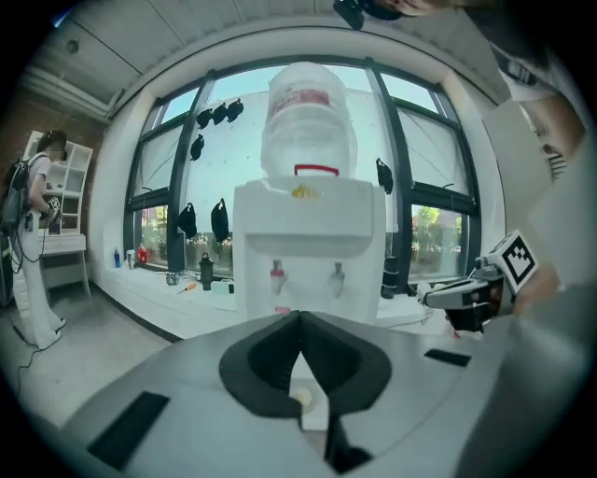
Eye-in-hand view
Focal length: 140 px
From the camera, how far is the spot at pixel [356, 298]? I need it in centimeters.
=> 26.5 centimeters.
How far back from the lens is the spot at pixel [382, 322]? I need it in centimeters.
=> 55.3 centimeters.
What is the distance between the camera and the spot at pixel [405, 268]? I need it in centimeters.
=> 77.3 centimeters.
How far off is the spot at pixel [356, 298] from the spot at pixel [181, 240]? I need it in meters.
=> 1.284 meters.
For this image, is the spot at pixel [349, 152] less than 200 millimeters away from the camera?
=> No.
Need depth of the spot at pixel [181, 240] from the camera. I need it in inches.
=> 37.9 inches.
